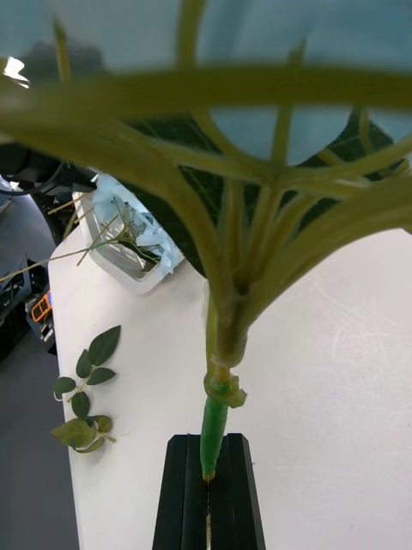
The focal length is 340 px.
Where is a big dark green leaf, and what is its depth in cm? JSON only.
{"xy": [103, 346], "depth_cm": 56.7}
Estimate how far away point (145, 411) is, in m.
0.464
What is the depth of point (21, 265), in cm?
256.4
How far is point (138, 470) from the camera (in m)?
0.423
